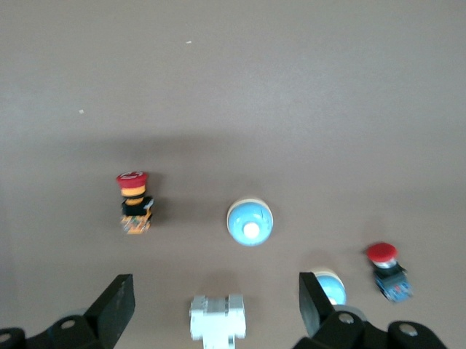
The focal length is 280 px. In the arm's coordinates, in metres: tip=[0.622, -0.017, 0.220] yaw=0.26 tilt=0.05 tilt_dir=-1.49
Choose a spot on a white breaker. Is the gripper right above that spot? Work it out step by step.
White breaker: pixel (216, 323)
Where the gripper would land: (226, 191)
Error right in the image ≈ -0.017 m
Error up in the image ≈ -0.184 m
Image right, in the arm's axes = (cos(yaw), sin(yaw)) = (cos(0.26), sin(0.26)) = (0.966, 0.257)
Image up, in the arm's axes = (-sin(yaw), cos(yaw)) = (-0.257, 0.966)
Move = error right × image right + error up × image up = -0.017 × (0.966, 0.257) + (-0.184) × (-0.257, 0.966) = (0.031, -0.182) m
Goal = tip + move = (0.622, -0.017) + (0.031, -0.182) = (0.653, -0.199) m
Length of the move = √(0.031² + (-0.182)²) = 0.185 m
Lined up (within 0.02 m)? 0.185 ≥ 0.02, so no
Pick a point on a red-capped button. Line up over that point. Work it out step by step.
Red-capped button: pixel (132, 201)
Where the gripper would land: (226, 191)
Error right in the image ≈ -0.121 m
Error up in the image ≈ -0.006 m
Image right, in the arm's axes = (cos(yaw), sin(yaw)) = (cos(0.26), sin(0.26)) = (0.966, 0.257)
Image up, in the arm's axes = (-sin(yaw), cos(yaw)) = (-0.257, 0.966)
Move = error right × image right + error up × image up = -0.121 × (0.966, 0.257) + (-0.006) × (-0.257, 0.966) = (-0.115, -0.037) m
Goal = tip + move = (0.622, -0.017) + (-0.115, -0.037) = (0.507, -0.054) m
Length of the move = √((-0.115)² + (-0.037)²) = 0.121 m
Lined up already (within 0.02 m)? 0.121 ≥ 0.02, so no
